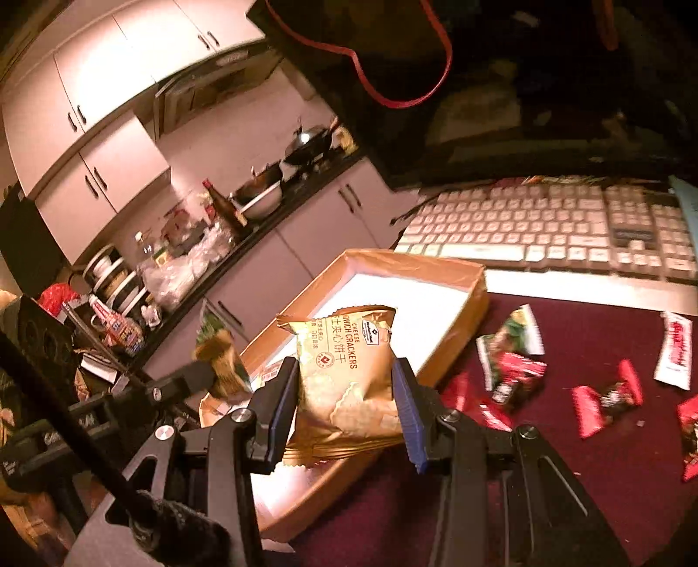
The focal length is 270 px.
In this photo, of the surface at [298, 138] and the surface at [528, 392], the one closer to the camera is the surface at [528, 392].
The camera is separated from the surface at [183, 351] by eighty-five centimetres.
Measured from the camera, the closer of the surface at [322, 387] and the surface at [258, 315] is the surface at [322, 387].
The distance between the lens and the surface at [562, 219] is twenty-two centimetres.
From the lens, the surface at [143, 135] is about seventy-seven centimetres away.
